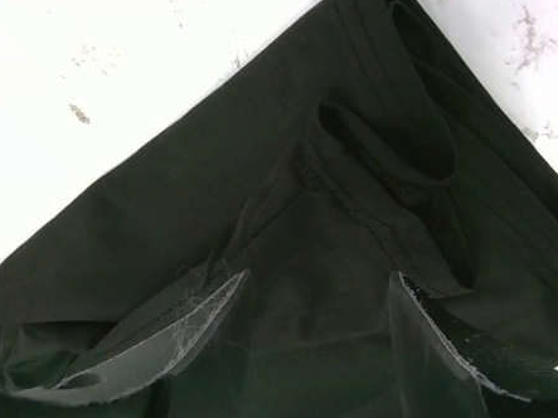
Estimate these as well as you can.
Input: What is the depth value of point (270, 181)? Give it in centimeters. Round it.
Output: The depth is 18 centimetres.
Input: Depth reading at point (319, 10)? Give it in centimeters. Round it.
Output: I'd say 16 centimetres.
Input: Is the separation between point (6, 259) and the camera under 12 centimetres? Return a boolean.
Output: False
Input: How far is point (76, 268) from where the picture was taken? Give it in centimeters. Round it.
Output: Somewhere near 23 centimetres.
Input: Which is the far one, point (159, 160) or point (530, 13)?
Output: Point (159, 160) sits farther back.
